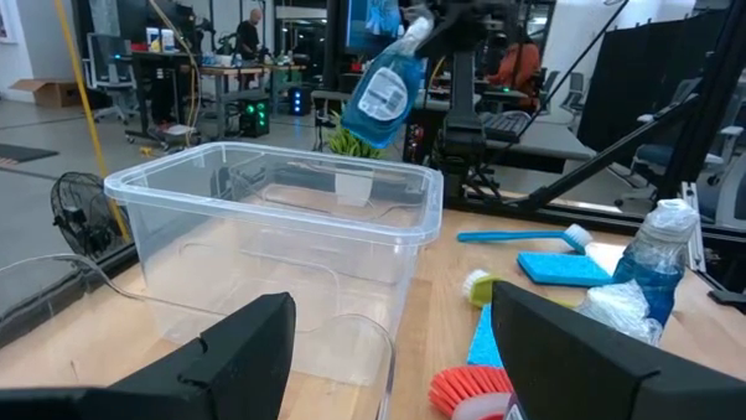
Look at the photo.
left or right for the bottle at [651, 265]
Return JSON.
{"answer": "right"}
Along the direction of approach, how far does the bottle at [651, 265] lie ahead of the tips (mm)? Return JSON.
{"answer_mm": 184}
